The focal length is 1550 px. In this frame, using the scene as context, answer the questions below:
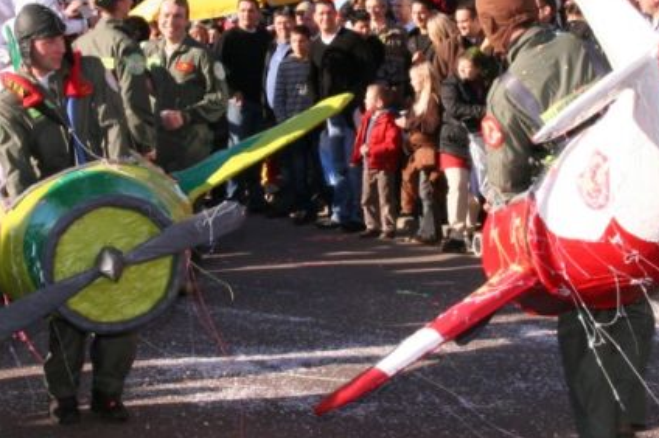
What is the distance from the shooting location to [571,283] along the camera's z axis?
6.06m

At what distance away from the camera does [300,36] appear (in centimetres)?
1397

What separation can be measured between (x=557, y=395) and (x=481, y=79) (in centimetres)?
417

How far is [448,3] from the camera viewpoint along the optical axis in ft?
51.5

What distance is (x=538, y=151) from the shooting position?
667 cm

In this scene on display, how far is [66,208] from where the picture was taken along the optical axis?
22.5ft

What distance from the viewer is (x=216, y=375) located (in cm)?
837

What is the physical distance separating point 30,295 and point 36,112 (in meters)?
1.20

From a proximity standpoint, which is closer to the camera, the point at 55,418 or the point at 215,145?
the point at 55,418

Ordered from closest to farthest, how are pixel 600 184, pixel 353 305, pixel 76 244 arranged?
1. pixel 600 184
2. pixel 76 244
3. pixel 353 305

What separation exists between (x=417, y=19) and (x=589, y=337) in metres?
7.33

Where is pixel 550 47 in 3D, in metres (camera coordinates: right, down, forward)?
(0.94, -0.73, 6.59)

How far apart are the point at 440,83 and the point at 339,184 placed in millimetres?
1642

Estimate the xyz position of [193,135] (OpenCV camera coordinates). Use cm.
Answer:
(-105, -64, 1195)

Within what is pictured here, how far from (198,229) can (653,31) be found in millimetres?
2379

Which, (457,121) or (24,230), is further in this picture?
(457,121)

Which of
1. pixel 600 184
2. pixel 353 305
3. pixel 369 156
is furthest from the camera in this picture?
pixel 369 156

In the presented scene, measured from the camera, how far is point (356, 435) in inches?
282

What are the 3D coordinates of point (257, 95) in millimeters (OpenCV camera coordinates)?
(-697, -1192, 14913)

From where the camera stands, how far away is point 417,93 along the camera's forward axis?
1290 centimetres

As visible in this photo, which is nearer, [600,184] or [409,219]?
[600,184]

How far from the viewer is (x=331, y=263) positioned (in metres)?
12.0

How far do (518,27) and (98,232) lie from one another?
2.05 m
